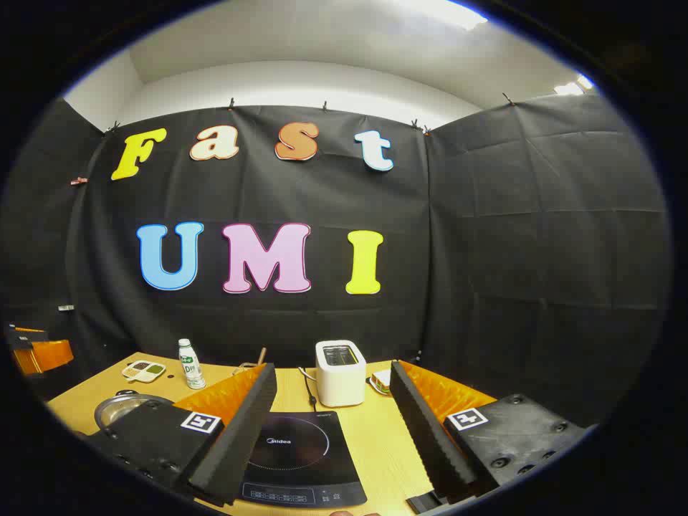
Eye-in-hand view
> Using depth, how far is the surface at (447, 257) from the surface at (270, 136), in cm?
Close to 112.9 cm.
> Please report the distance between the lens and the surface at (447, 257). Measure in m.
Estimated at 1.074 m.
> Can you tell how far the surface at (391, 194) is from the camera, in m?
Close to 1.131 m.
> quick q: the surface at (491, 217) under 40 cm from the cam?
nope
